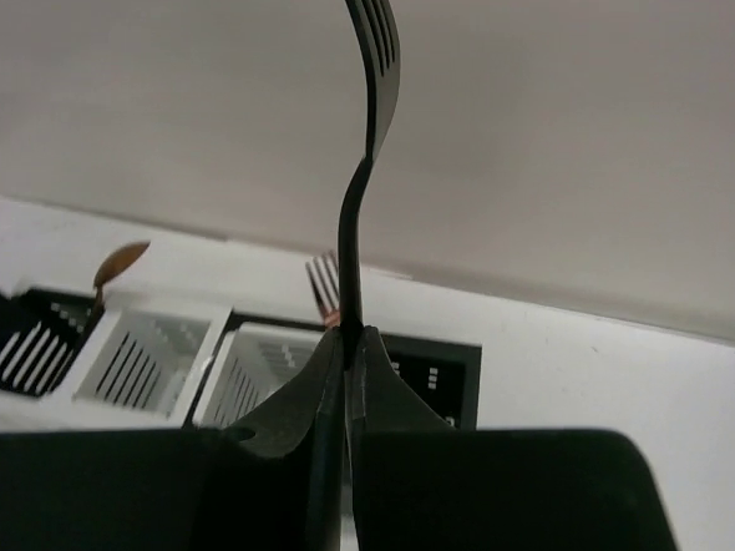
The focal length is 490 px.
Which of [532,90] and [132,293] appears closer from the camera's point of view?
[532,90]

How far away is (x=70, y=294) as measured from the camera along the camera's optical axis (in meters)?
0.395

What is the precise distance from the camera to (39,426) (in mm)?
356

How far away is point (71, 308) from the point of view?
404 millimetres

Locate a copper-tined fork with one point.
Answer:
(324, 284)

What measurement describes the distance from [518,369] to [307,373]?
1.326ft

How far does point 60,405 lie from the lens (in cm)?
33.8

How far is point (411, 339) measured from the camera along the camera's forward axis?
350 mm

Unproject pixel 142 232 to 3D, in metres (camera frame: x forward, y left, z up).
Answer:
(0.611, 0.279, 0.053)

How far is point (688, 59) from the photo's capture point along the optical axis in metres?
0.294

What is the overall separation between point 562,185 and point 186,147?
0.352m

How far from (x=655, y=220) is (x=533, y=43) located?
7.34 inches

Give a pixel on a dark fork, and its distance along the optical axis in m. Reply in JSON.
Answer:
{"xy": [373, 122], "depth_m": 0.119}

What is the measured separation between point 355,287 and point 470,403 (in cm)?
20.8

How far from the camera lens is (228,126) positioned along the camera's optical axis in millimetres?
445

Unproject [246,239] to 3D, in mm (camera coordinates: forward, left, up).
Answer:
(589, 145, 42)

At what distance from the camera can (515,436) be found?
3.3 centimetres

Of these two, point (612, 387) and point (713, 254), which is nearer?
point (713, 254)

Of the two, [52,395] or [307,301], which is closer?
[52,395]
